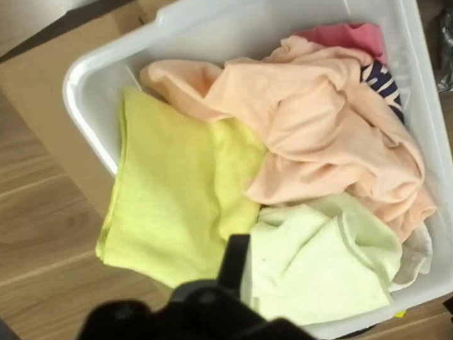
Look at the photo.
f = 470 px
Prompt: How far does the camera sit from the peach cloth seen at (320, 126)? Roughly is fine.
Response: About 16 inches

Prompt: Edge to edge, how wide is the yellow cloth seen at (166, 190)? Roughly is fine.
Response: About 5 inches

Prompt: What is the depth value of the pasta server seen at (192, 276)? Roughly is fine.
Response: I don't see any pasta server in this image.

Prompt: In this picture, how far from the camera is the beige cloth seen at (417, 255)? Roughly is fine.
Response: About 20 inches

